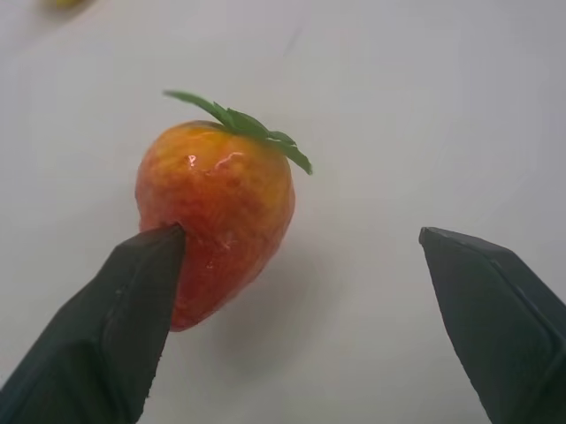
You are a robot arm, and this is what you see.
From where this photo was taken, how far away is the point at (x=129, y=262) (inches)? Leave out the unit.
2.8

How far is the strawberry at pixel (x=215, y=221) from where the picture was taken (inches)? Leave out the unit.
4.1

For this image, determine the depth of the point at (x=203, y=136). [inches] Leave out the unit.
4.2

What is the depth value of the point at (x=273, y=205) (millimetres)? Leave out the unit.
114

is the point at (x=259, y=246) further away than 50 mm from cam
yep

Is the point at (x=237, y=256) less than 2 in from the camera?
nope

